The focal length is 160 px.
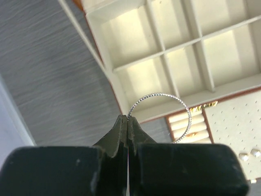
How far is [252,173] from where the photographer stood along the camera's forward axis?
0.883 ft

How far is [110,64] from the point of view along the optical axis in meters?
0.261

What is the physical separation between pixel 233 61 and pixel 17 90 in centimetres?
39.5

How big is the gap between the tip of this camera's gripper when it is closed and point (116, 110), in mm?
150

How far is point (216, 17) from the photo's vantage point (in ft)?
0.790

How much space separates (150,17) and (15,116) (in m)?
0.323

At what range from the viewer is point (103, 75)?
0.286m

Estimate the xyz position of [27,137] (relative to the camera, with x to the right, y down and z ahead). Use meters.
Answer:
(-0.217, 0.081, 0.333)

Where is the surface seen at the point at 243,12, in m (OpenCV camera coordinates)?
(0.167, -0.127, 0.234)

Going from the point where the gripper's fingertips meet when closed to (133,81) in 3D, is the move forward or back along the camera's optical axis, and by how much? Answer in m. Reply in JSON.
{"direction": "forward", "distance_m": 0.128}

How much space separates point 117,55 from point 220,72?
17.0cm

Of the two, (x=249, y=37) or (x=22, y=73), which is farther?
(x=22, y=73)

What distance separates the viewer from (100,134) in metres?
0.312

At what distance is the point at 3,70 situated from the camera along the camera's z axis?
30.5 centimetres

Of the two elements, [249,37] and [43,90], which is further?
[43,90]

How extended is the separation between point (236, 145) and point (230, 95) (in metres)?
0.107

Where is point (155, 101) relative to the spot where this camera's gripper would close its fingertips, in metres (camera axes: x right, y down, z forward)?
(0.047, -0.014, 0.130)

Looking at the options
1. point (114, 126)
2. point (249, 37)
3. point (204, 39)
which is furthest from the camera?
point (249, 37)

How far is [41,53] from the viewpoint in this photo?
0.951 ft

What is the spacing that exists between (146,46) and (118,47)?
0.047 metres

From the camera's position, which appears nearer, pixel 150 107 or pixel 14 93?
pixel 150 107

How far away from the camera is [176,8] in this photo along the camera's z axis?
0.244 m

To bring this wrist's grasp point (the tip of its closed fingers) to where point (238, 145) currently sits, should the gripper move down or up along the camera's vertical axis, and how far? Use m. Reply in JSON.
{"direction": "down", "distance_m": 0.058}

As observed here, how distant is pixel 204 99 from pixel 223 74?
76mm

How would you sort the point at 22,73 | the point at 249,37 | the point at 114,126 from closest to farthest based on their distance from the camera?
the point at 114,126
the point at 249,37
the point at 22,73

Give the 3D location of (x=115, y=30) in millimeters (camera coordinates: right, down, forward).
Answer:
(-25, -113, 262)

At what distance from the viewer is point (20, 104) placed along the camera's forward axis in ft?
1.041
